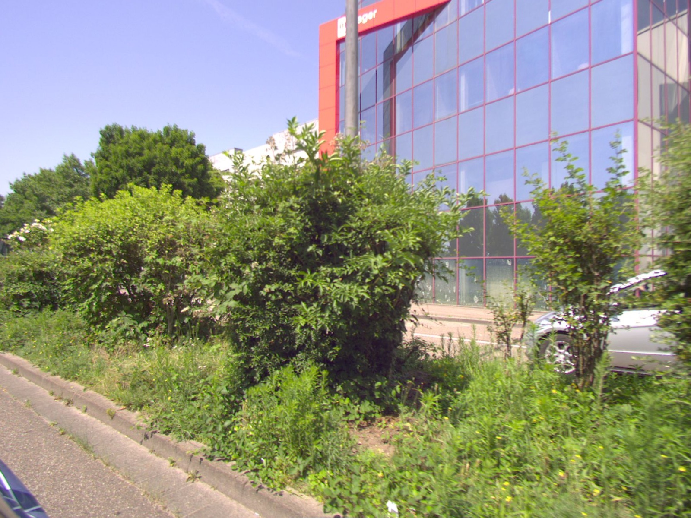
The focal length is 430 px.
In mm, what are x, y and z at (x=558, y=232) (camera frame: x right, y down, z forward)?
(1685, -209, 3438)

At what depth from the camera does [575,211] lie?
352cm

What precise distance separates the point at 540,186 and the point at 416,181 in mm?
938

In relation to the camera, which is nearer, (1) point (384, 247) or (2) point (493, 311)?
(1) point (384, 247)

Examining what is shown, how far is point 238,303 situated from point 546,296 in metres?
4.56

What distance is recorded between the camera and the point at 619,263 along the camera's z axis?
3245mm

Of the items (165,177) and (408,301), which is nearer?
(408,301)

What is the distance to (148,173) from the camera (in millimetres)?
29437

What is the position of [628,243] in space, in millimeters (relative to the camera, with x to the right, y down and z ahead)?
(2044, -111, 3145)

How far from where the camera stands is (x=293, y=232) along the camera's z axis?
135 inches

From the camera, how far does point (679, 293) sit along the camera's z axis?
2.26 meters

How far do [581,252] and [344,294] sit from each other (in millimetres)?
1888

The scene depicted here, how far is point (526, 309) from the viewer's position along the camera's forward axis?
3582 millimetres

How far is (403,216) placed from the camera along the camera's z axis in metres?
3.14

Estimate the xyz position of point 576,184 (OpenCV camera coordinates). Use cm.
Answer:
(181, -57, 341)

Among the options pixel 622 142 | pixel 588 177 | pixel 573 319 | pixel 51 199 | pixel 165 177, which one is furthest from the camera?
pixel 51 199

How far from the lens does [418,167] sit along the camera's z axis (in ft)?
10.1

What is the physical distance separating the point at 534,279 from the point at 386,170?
4.97 ft

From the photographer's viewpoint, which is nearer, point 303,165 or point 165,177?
point 303,165

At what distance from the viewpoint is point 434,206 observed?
3.16 m

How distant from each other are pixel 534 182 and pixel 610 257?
2.62ft

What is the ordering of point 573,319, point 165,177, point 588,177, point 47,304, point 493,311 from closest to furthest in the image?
1. point 588,177
2. point 573,319
3. point 493,311
4. point 47,304
5. point 165,177

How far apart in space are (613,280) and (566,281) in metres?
0.42
